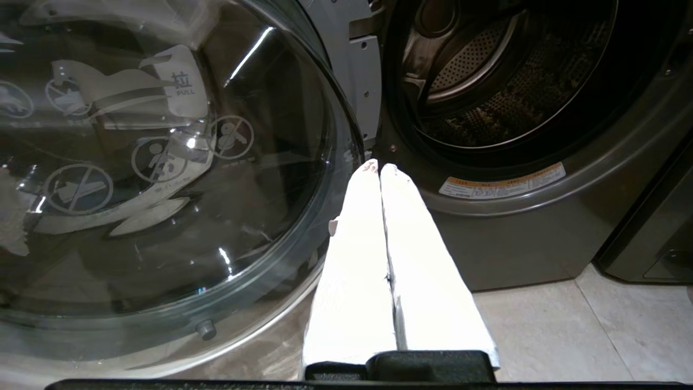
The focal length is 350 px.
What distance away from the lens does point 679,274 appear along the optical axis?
83.2 cm

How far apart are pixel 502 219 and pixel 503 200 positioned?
3.7 cm

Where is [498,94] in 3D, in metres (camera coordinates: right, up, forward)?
(0.422, 0.286, 0.971)

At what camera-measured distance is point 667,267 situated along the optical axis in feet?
2.686

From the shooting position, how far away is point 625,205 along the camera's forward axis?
708 mm

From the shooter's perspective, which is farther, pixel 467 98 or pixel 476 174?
pixel 467 98

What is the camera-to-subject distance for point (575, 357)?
0.752 m

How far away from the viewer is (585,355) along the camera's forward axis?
753 millimetres

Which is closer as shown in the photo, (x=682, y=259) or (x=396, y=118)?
(x=396, y=118)

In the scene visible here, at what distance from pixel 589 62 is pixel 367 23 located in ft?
1.712

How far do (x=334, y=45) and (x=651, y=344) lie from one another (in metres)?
0.927

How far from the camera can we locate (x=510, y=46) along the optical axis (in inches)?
39.16

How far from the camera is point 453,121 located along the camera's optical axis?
1.040m

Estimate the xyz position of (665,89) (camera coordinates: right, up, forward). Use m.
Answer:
(0.520, 0.176, 0.567)

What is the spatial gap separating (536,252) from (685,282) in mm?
425

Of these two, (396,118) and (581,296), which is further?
(581,296)

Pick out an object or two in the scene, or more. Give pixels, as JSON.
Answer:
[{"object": "open door", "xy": [162, 162]}]

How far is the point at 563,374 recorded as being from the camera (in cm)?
72.3
